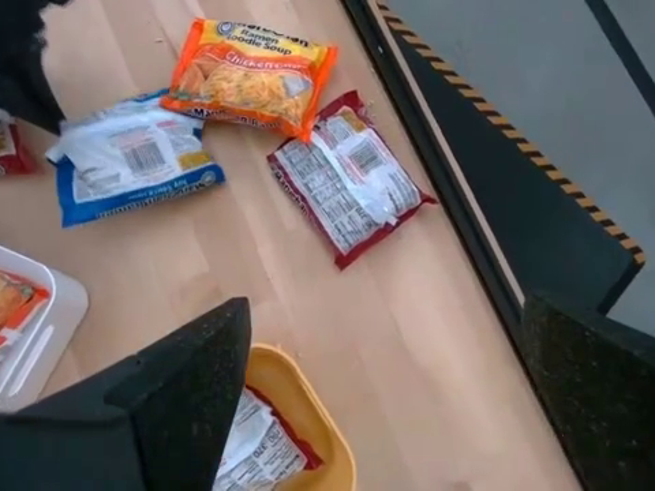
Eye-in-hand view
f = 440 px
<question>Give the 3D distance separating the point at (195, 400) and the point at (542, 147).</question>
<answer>1.57 meters</answer>
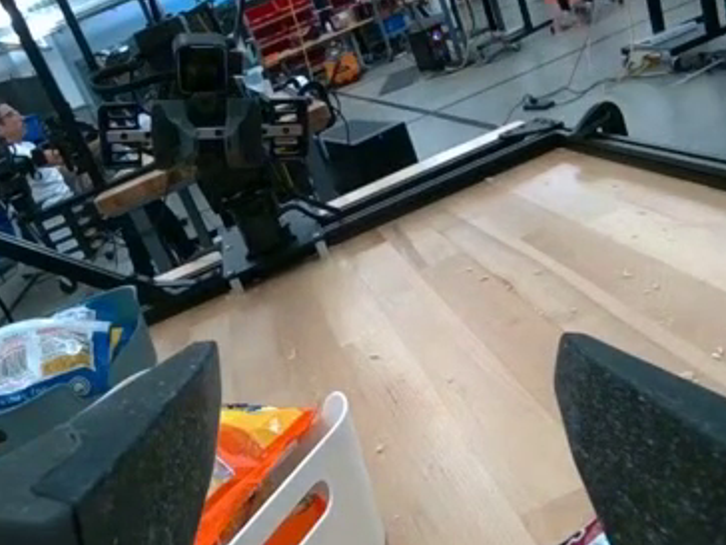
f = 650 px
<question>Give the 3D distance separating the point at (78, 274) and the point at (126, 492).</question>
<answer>0.73 meters</answer>
